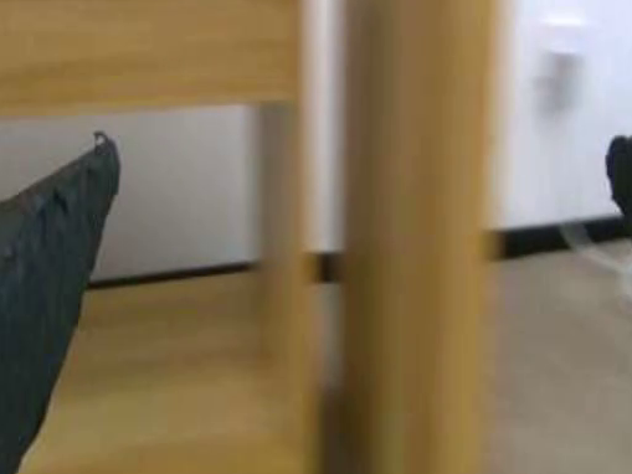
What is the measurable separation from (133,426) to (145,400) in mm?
37

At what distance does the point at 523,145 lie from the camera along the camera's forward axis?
122.3cm

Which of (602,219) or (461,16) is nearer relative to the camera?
(461,16)

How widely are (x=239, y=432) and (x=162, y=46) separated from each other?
0.368 m

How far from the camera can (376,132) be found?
0.631m

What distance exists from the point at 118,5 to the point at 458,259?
325 millimetres

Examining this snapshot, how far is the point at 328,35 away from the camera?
108.5 centimetres

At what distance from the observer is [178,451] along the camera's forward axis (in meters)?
0.699

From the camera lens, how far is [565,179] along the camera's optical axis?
126.4 centimetres

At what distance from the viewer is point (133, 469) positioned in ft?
2.227

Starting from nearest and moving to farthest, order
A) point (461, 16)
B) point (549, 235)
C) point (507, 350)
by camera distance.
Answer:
point (461, 16) < point (507, 350) < point (549, 235)

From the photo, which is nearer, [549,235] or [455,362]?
[455,362]

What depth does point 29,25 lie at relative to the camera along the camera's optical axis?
494 millimetres

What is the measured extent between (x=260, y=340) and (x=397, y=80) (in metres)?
0.412

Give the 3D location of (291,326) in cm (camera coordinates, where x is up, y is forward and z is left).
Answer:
(-7.1, 65.4, 2.6)

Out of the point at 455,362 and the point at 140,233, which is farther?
the point at 140,233

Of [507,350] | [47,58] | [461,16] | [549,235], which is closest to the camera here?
[461,16]

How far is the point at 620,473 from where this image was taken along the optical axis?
796mm

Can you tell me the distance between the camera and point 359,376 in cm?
77.2

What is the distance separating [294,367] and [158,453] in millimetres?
178

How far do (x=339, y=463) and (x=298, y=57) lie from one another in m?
0.442

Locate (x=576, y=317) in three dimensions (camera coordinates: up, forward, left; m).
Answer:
(-0.106, 1.088, -0.468)

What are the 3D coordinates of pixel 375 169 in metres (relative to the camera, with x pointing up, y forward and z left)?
(0.056, 0.647, -0.064)
